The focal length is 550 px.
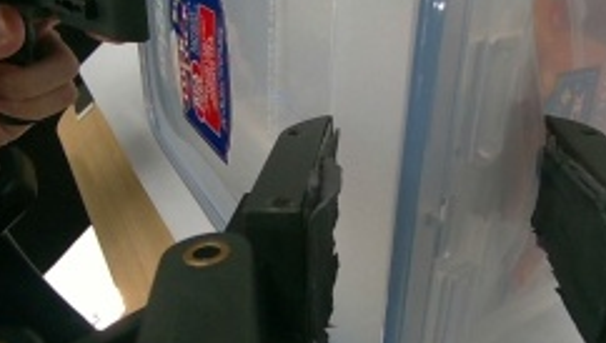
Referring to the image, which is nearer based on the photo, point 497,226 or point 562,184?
point 562,184

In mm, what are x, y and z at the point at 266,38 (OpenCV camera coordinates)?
(-10, -38, 157)

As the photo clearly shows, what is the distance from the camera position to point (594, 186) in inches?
3.00

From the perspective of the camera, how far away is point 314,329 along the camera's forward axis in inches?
3.20

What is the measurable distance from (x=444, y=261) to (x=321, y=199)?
0.029 m

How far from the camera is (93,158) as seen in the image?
0.440 meters

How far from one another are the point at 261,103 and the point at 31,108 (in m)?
0.199

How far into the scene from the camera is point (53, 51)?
30.2 centimetres

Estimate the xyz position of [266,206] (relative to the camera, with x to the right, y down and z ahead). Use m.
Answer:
(-0.005, 0.005, 0.075)

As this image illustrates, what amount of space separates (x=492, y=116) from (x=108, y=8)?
183 millimetres

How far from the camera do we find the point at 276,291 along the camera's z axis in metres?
0.077

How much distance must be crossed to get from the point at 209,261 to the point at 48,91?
0.910 feet

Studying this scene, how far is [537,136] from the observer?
10.5 cm

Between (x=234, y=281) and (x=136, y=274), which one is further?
(x=136, y=274)

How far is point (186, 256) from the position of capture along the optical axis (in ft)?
0.233

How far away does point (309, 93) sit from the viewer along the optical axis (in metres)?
0.136

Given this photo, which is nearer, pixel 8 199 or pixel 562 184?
pixel 562 184
